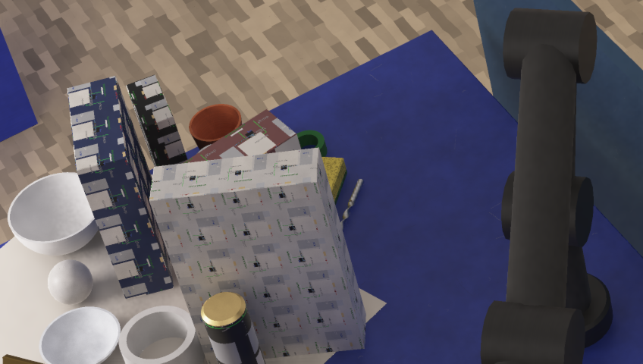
**Question:** The bowl at pixel x=53, y=215 and the box at pixel x=262, y=249: distance? (in m) Number only.
**Answer:** 0.47

**Question:** Check: the bowl at pixel x=53, y=215 nearer than 2 metres to camera? Write 1 for yes and 0 for no.
**Answer:** 0

**Question:** Does the box at pixel x=262, y=249 fall at a range of less than 4.2 metres from the camera? Write 1 for yes and 0 for no.
**Answer:** 1

**Question:** Looking at this photo, what's the depth of the ball at pixel x=70, y=282? (in m) Number only.
**Answer:** 2.93

**Question:** Looking at this photo, is the spot at x=400, y=265 or the spot at x=0, y=233 farther from where the picture was taken?
**Answer:** spot at x=0, y=233

